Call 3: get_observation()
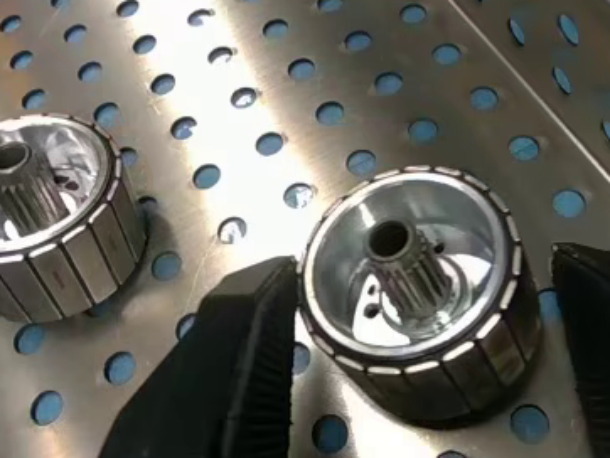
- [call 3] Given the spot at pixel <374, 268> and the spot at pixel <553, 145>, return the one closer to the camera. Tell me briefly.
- The spot at pixel <374, 268>, by the look of it.
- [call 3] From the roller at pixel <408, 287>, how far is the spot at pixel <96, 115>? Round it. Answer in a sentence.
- My estimate is 9 cm.
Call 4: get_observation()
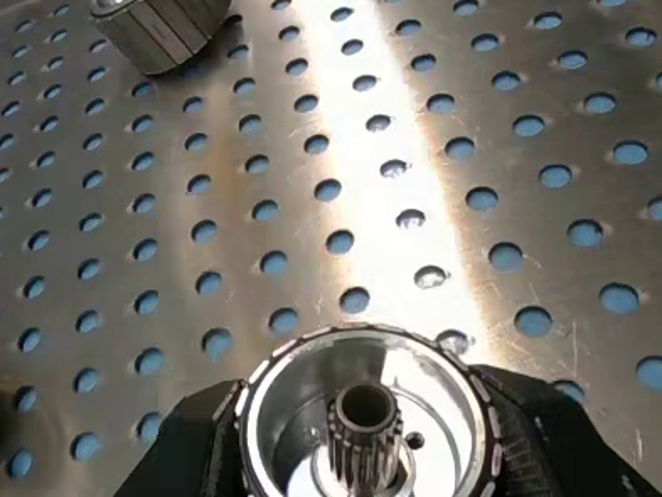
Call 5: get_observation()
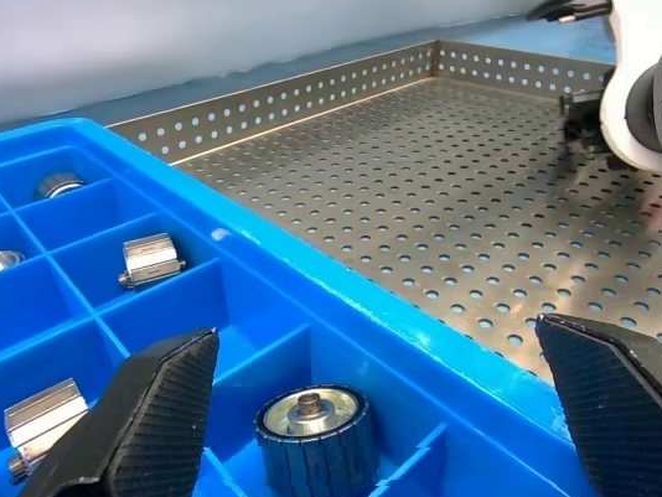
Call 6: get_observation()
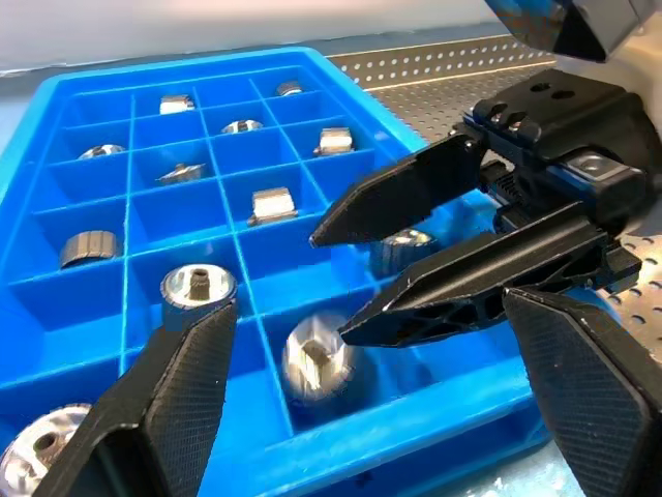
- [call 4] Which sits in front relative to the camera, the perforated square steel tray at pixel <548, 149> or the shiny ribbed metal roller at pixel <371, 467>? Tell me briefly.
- Looks like the shiny ribbed metal roller.
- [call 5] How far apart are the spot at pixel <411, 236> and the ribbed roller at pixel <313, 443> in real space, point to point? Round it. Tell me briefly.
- Roughly 19 cm in a straight line.
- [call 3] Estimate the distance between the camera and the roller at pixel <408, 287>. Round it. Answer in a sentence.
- I'd say 10 cm.
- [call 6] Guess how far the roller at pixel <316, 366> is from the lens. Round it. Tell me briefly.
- Maybe 16 cm.
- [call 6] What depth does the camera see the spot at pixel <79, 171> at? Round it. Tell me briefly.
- 25 cm, roughly.
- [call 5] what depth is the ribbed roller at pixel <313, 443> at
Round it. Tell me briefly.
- Somewhere near 14 cm.
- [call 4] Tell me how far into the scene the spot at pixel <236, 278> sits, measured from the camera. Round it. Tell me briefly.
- Roughly 15 cm.
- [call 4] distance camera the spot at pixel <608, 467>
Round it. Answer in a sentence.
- It's about 8 cm away.
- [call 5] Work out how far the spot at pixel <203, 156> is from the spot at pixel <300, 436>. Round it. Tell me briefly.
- Roughly 35 cm in a straight line.
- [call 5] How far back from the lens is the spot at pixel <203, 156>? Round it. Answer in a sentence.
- It's roughly 44 cm from the lens.
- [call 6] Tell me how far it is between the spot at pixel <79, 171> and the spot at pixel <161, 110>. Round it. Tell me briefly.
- Close to 10 cm.
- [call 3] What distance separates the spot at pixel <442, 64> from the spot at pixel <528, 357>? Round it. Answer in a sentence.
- It's about 7 cm.
